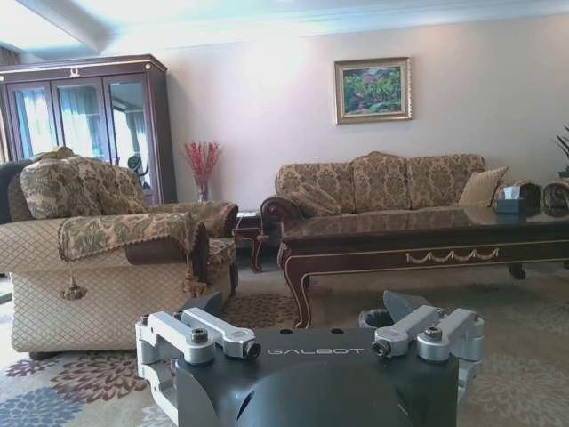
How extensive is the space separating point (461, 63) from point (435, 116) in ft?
1.985

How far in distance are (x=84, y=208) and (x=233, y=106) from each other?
2400 millimetres

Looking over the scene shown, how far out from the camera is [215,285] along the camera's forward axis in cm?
196.9

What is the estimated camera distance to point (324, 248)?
1761 mm

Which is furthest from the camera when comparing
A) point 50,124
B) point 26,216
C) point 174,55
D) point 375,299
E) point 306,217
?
point 174,55

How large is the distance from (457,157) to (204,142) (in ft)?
8.614

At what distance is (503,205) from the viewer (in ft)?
6.769

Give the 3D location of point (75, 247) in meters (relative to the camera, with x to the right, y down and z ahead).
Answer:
(-0.872, 0.120, 1.440)

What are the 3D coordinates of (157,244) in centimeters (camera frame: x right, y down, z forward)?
(-52.8, 10.5, 144.2)

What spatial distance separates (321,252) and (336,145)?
2.257 metres

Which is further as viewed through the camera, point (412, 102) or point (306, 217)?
point (412, 102)

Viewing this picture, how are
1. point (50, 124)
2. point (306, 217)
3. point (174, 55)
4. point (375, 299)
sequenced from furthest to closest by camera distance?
point (174, 55) → point (50, 124) → point (306, 217) → point (375, 299)

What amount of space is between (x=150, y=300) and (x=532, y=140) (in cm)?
401.1

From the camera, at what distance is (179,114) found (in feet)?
12.473

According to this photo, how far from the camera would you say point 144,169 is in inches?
138.54

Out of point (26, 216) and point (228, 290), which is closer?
point (26, 216)

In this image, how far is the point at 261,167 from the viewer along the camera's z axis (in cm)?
383.2

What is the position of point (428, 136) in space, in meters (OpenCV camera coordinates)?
(1.522, -0.876, 3.726)

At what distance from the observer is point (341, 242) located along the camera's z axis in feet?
5.720

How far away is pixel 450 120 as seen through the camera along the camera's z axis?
369.9 centimetres

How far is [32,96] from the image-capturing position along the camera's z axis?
3.461 metres

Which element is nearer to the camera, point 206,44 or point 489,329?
point 489,329

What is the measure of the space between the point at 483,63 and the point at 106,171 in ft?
12.269
